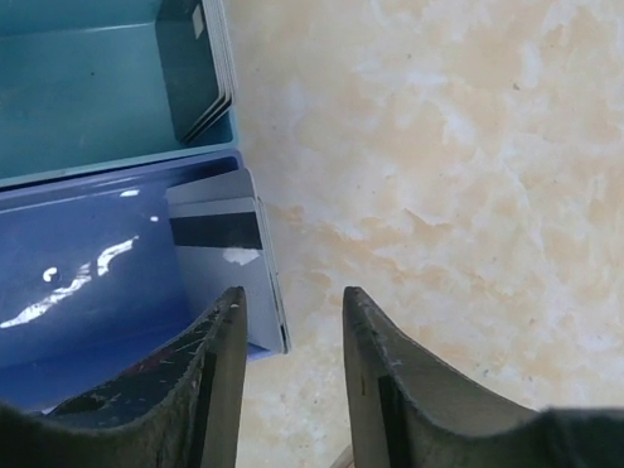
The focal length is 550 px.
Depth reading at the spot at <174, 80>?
242 millimeters

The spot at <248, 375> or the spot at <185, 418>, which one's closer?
the spot at <185, 418>

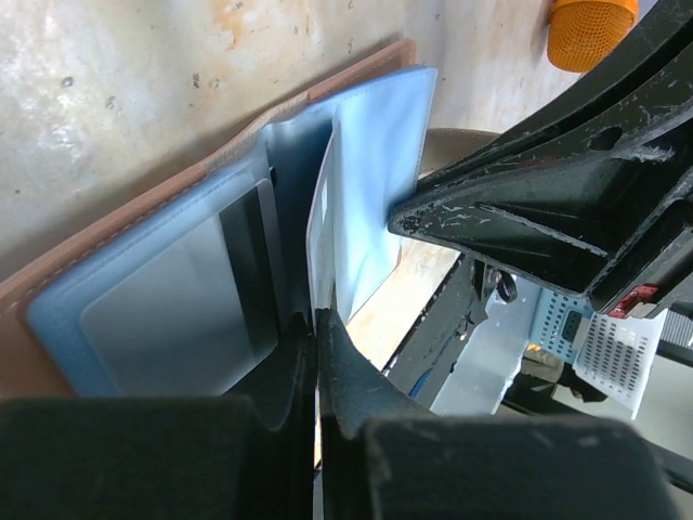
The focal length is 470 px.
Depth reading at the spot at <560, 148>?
154 millimeters

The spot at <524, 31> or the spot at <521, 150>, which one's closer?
the spot at <521, 150>

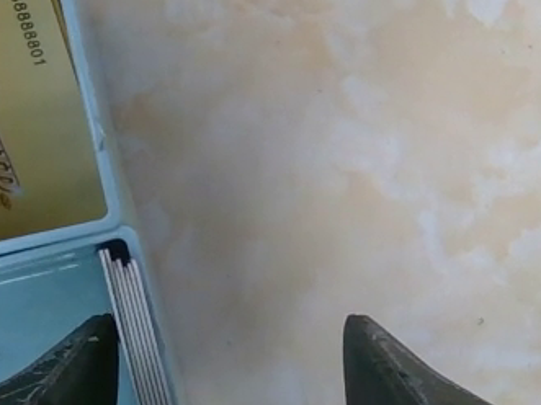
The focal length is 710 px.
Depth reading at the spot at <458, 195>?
224 millimeters

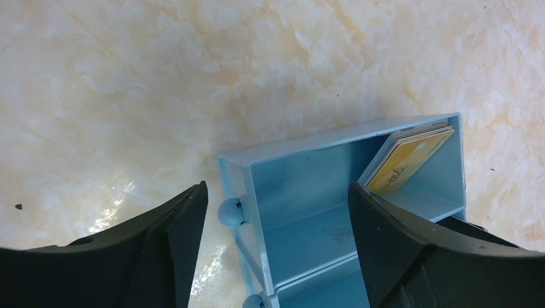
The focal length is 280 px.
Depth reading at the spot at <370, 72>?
250 millimeters

